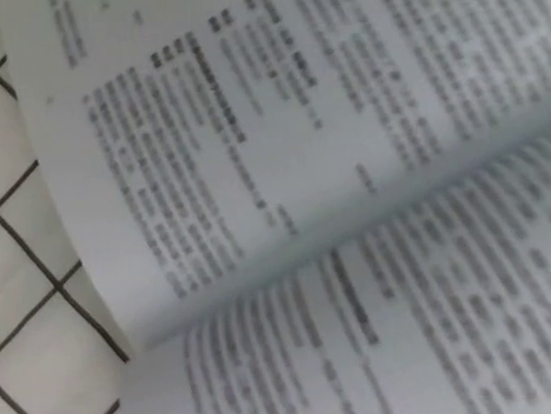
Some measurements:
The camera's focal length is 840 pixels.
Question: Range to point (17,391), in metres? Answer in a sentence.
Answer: That's 0.306 m.

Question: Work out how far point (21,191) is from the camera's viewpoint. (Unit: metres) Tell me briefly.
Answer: About 0.335 m.

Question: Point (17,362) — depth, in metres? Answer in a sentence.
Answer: Point (17,362) sits about 0.310 m away.

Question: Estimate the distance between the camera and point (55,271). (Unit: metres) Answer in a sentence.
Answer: It's roughly 0.318 m from the lens.

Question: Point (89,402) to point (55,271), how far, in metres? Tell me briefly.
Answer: About 0.054 m, straight-line.

